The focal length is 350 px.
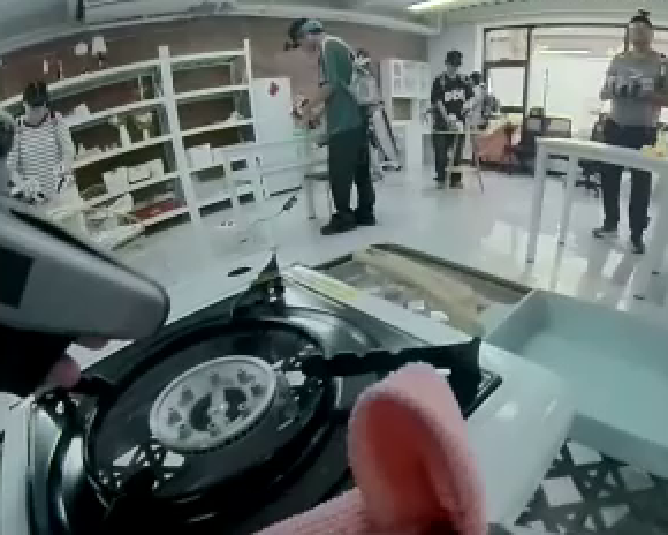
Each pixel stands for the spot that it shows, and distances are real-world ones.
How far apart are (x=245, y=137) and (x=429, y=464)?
5403mm

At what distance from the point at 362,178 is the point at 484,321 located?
2.89 m

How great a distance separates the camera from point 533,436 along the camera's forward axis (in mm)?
117

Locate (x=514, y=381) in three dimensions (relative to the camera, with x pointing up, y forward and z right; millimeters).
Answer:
(-53, 144, 84)

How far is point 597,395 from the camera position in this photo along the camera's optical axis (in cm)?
20.8

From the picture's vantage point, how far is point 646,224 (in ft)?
6.63

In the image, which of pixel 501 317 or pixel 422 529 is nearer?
pixel 422 529

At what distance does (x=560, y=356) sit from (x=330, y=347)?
218 millimetres

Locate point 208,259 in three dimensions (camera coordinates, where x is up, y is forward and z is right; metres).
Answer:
(0.086, 3.126, -1.054)

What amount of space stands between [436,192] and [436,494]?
14.257 feet

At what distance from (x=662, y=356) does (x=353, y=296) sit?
28.1 cm

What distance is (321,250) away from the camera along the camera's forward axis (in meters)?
2.78

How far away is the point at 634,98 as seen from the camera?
1874mm

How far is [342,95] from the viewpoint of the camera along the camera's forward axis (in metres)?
2.65

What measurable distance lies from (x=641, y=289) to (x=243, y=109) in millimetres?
4985

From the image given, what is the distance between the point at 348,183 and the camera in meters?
3.00

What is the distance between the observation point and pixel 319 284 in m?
0.29

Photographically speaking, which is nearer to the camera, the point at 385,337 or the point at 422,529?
the point at 422,529

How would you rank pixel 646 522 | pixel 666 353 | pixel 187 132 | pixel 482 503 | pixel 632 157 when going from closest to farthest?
pixel 482 503
pixel 646 522
pixel 666 353
pixel 632 157
pixel 187 132

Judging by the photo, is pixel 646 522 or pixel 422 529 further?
pixel 646 522

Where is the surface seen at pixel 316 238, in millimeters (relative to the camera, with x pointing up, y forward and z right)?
(237, 3046, -143)

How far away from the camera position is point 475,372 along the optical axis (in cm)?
14.5

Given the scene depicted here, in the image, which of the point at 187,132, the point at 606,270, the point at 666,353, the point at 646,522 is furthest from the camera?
the point at 187,132
